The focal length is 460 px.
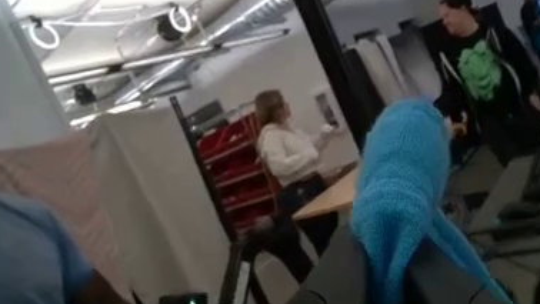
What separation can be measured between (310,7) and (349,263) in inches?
28.82

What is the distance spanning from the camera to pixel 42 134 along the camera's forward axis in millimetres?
2660

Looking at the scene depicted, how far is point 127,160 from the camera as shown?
234.1cm

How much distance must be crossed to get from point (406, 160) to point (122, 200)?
235.0 centimetres

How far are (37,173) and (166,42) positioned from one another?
130.33 inches

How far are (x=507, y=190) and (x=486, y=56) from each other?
170.5cm

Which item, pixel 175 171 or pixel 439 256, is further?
pixel 175 171

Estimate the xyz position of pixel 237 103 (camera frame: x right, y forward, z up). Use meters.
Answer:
(-0.337, 5.306, 0.541)

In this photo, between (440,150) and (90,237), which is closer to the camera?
(440,150)

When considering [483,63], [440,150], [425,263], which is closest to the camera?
[425,263]

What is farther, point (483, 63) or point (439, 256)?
point (483, 63)

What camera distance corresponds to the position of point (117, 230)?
231.4 centimetres

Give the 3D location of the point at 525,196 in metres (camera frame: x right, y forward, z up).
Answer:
(0.735, 1.251, -0.127)

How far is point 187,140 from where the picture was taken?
2.756m

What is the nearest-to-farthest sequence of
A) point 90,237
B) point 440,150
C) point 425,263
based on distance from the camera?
1. point 425,263
2. point 440,150
3. point 90,237

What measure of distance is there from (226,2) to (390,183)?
534.7cm

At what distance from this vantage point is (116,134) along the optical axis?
234.4 centimetres

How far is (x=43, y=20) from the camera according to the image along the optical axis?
13.620ft

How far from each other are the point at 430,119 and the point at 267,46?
17.012 ft

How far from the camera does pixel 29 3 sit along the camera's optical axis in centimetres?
387.4

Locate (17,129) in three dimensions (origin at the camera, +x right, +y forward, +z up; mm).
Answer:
(-1276, 2558, 115)

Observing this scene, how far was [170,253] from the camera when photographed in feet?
7.743

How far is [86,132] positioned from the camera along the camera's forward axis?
89.88 inches
